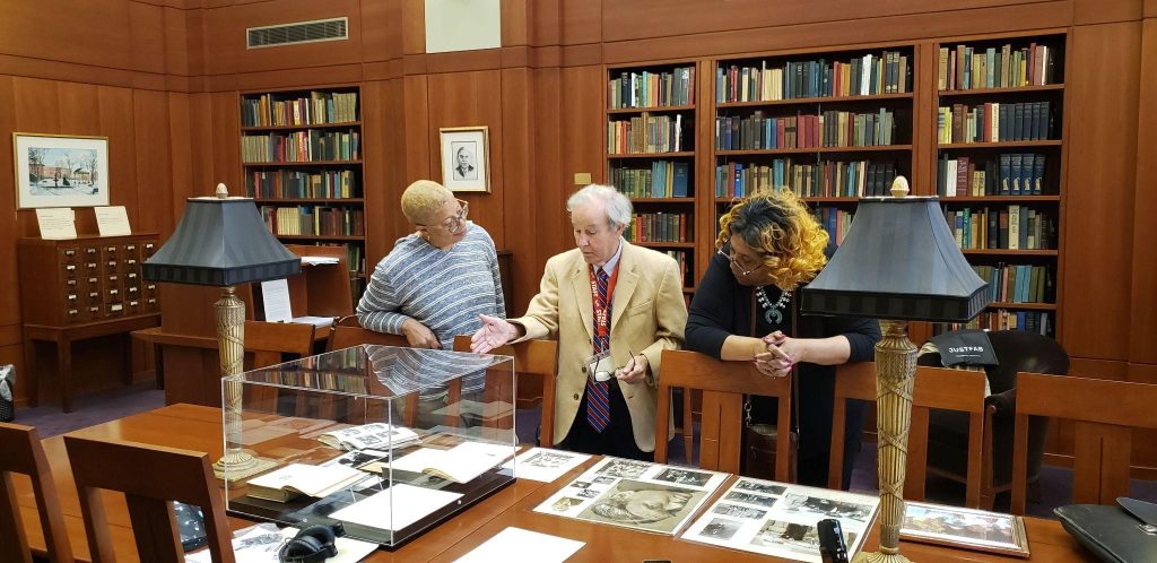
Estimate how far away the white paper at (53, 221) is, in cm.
664.5
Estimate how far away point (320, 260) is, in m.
5.09
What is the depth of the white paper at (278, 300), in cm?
480.9
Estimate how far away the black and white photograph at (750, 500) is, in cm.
223.4
